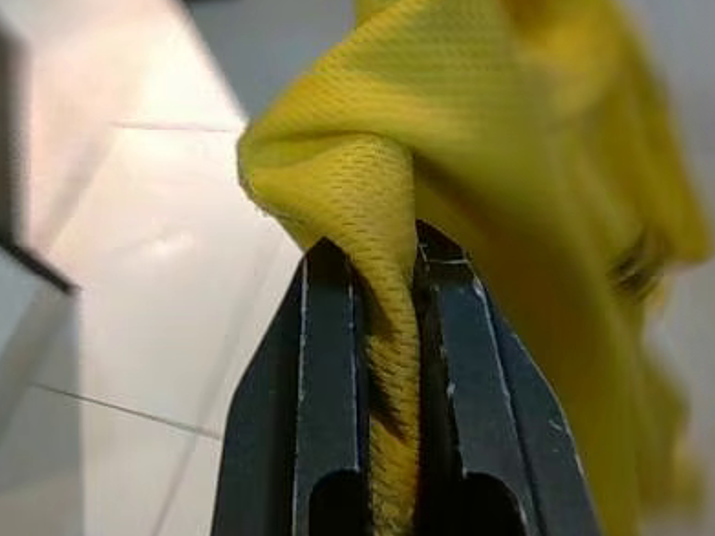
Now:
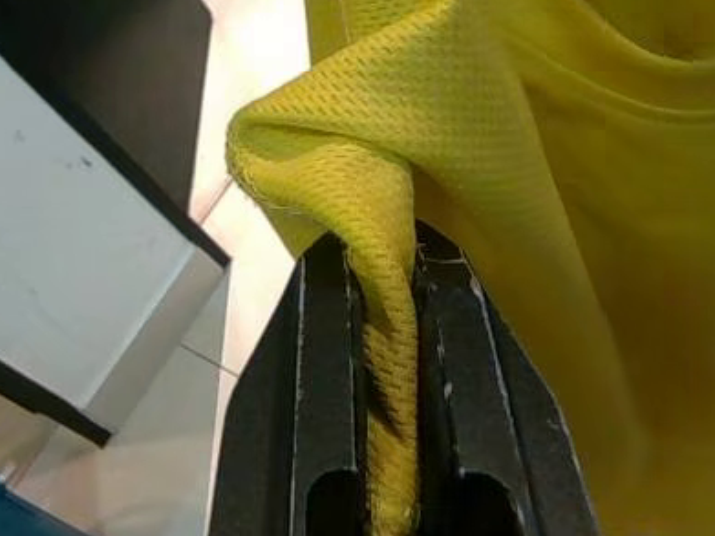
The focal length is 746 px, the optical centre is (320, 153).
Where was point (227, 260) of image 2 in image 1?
[74, 289]
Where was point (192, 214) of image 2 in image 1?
[35, 246]
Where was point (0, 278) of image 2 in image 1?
out of view
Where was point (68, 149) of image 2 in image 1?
out of view
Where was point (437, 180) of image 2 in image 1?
on the gripper
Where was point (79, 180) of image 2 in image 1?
out of view
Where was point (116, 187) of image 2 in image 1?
out of view
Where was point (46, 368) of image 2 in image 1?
out of view
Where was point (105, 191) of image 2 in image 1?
out of view
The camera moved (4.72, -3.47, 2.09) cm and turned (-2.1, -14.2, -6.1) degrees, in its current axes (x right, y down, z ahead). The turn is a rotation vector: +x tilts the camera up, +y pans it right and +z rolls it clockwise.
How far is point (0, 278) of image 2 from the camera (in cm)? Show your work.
Match in image 1: out of view, so can't triangulate
Depth by eye ≈ 102.5 cm
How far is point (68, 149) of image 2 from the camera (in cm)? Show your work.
Match in image 1: out of view, so can't triangulate
Depth by eye ≈ 106.1 cm
